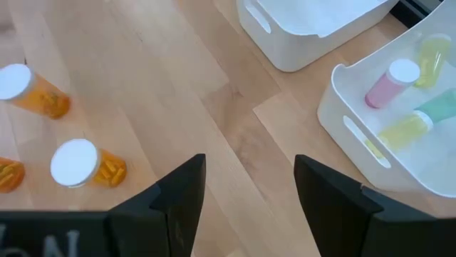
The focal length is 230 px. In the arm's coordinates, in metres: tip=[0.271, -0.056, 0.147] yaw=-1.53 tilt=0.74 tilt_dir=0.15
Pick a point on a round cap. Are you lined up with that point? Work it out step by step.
Round cap: pixel (16, 74)
Where the gripper would land if lowered straight down: (252, 198)
Offset right in the image ≈ -0.265 m
Offset up in the image ≈ 0.132 m
Image right, in the arm's axes = (cos(yaw), sin(yaw)) = (cos(-1.53), sin(-1.53)) = (0.041, -0.999)
Image up, in the arm's axes = (-sin(yaw), cos(yaw)) = (0.999, 0.041)
Move = offset right * image right + offset up * image up = -0.265 * (0.041, -0.999) + 0.132 * (0.999, 0.041) = (0.121, 0.270) m
Goal = tip + move = (0.271, -0.056) + (0.121, 0.270) = (0.392, 0.214) m
Length of the move = sqrt(0.121^2 + 0.270^2) = 0.296 m
Lined up (within 0.02 m)? 0.296 >= 0.02, so no
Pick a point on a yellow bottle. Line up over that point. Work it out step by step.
Yellow bottle: pixel (434, 53)
Where the gripper would land if lowered straight down: (252, 198)
Offset right in the image ≈ 0.225 m
Offset up in the image ≈ 0.163 m
Image right, in the arm's axes = (cos(yaw), sin(yaw)) = (cos(-1.53), sin(-1.53)) = (0.041, -0.999)
Image up, in the arm's axes = (-sin(yaw), cos(yaw)) = (0.999, 0.041)
Move = offset right * image right + offset up * image up = 0.225 * (0.041, -0.999) + 0.163 * (0.999, 0.041) = (0.172, -0.218) m
Goal = tip + move = (0.271, -0.056) + (0.172, -0.218) = (0.443, -0.274) m
Length of the move = sqrt(0.172^2 + (-0.218)^2) = 0.278 m
Lined up before the move (within 0.02 m)? 0.278 >= 0.02, so no
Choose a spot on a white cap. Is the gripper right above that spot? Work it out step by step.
White cap: pixel (75, 163)
Where the gripper would land if lowered straight down: (252, 198)
Offset right in the image ≈ -0.166 m
Offset up in the image ≈ 0.027 m
Image right, in the arm's axes = (cos(yaw), sin(yaw)) = (cos(-1.53), sin(-1.53)) = (0.041, -0.999)
Image up, in the arm's axes = (-sin(yaw), cos(yaw)) = (0.999, 0.041)
Move = offset right * image right + offset up * image up = -0.166 * (0.041, -0.999) + 0.027 * (0.999, 0.041) = (0.020, 0.167) m
Goal = tip + move = (0.271, -0.056) + (0.020, 0.167) = (0.291, 0.111) m
Length of the move = sqrt(0.020^2 + 0.167^2) = 0.168 m
Lined up (within 0.02 m)? 0.168 >= 0.02, so no
